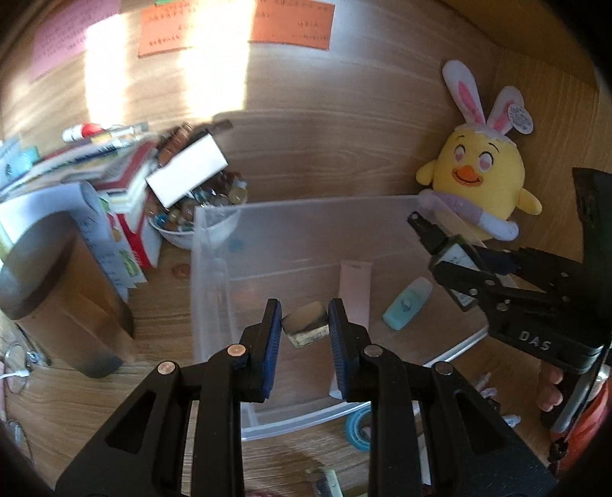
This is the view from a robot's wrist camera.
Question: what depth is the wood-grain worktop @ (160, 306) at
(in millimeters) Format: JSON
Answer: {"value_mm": 185}

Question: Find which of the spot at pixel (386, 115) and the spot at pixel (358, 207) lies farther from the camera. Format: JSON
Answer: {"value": "spot at pixel (386, 115)"}

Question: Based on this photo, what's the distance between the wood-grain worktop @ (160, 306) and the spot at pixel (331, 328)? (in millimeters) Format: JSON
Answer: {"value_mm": 169}

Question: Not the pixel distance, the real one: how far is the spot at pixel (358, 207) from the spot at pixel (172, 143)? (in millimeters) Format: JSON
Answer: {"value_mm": 177}

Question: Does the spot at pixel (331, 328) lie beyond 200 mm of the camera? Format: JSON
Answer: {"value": false}

